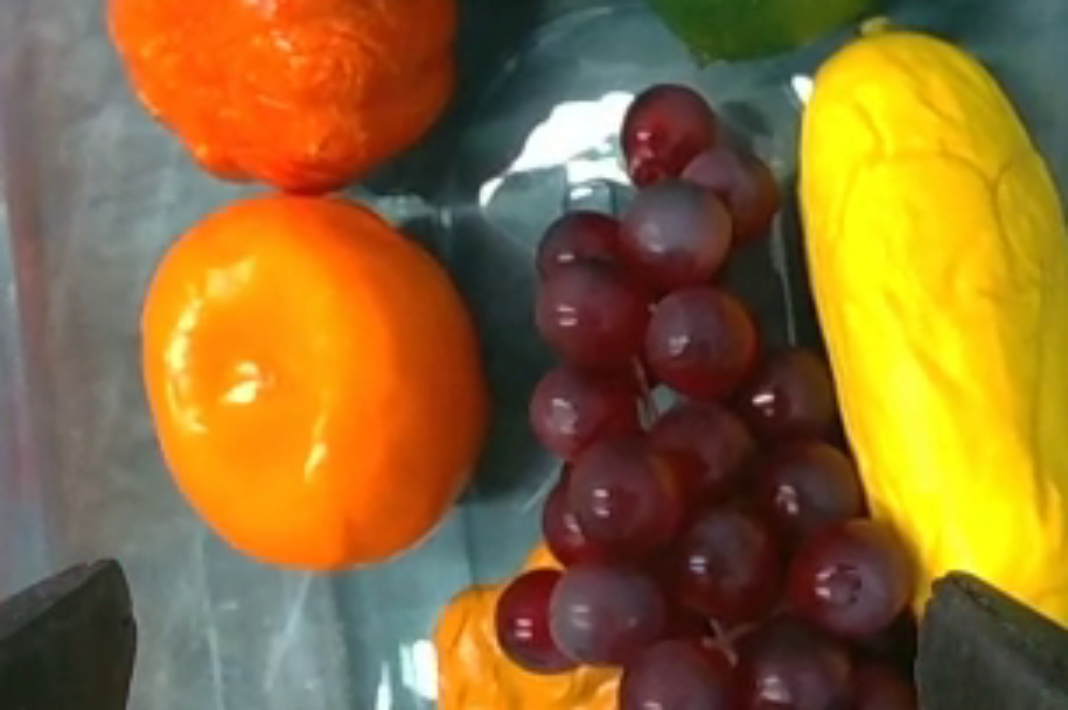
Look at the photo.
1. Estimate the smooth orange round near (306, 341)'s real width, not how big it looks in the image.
About 77 millimeters, judging by the image.
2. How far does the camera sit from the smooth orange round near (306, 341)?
Looks like 282 millimeters.
